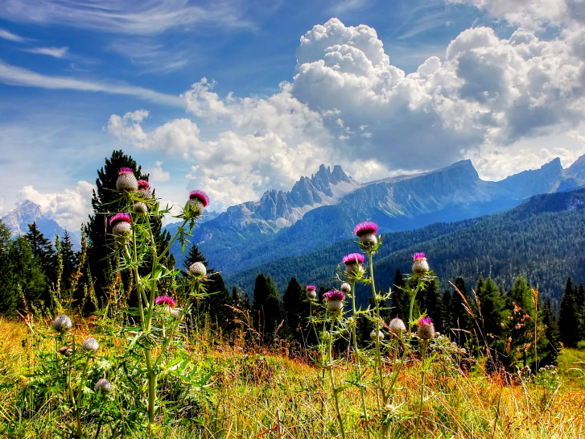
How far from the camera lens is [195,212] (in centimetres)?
343

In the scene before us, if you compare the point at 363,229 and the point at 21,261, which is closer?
the point at 363,229

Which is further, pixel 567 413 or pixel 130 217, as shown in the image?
pixel 567 413

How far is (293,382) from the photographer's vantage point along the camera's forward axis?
5.72 m

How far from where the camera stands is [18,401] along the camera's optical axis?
389cm

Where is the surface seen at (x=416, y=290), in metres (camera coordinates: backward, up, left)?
(-2.99, -0.64, -1.13)

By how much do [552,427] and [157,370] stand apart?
3.87 meters

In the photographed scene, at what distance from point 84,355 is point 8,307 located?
91.1ft

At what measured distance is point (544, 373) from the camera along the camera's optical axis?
235 inches

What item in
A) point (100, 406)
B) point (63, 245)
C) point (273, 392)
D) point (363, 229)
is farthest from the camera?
point (63, 245)

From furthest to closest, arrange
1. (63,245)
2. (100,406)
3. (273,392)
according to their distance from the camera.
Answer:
(63,245)
(273,392)
(100,406)

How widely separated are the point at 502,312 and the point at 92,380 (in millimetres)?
41268

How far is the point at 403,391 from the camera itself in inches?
178

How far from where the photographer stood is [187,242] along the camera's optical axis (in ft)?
11.4

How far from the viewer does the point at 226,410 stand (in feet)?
12.9

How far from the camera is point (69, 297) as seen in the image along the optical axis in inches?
204

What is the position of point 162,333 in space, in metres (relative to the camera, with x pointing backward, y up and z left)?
(-3.12, -1.05, 1.19)

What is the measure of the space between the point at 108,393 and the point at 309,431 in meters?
1.97

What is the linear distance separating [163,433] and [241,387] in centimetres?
204

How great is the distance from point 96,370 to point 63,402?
0.74 metres

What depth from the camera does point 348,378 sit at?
3.51 metres

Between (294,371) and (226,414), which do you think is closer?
(226,414)

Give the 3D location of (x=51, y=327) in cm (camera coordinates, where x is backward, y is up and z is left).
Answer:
(-343, -108, 239)
